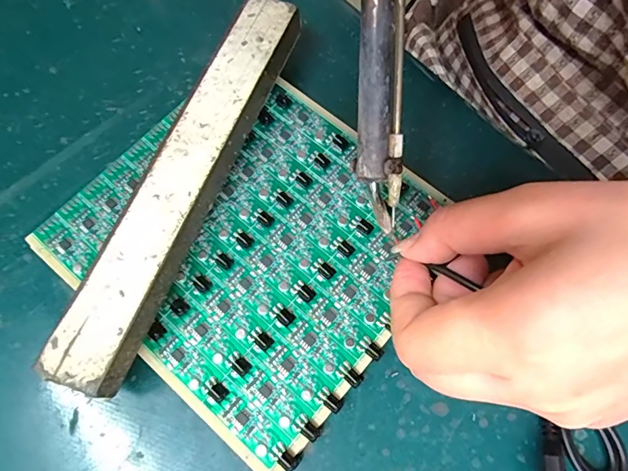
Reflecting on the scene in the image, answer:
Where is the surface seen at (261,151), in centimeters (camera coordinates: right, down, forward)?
(-2.6, -4.1, 21.6)

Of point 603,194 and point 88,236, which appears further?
point 88,236

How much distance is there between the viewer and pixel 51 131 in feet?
0.759

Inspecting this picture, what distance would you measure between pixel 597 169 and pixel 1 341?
322mm

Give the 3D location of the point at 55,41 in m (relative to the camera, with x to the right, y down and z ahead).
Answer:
(-0.147, -0.110, 0.253)

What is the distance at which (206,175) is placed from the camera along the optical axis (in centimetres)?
18.7

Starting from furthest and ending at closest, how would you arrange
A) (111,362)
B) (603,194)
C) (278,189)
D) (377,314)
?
(278,189) > (377,314) > (111,362) > (603,194)

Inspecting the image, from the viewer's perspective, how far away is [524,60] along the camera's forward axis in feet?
0.880

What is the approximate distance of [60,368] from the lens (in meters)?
0.162

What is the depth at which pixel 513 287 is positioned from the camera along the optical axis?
125mm

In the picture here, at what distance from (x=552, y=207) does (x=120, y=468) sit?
0.620 feet

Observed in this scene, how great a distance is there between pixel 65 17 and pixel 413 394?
0.913ft

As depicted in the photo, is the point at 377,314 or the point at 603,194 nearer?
the point at 603,194

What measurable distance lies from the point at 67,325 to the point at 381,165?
135 millimetres

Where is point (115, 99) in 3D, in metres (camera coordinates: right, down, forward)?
(-0.106, -0.073, 0.238)

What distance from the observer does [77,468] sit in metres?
0.176

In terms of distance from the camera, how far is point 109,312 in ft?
0.551

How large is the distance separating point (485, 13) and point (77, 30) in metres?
0.264

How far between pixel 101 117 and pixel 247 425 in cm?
17.3

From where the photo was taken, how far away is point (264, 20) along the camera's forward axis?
0.217m

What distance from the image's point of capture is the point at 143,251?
176 mm

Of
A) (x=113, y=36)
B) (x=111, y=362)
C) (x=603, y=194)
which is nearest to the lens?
(x=603, y=194)

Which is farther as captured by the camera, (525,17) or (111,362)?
(525,17)
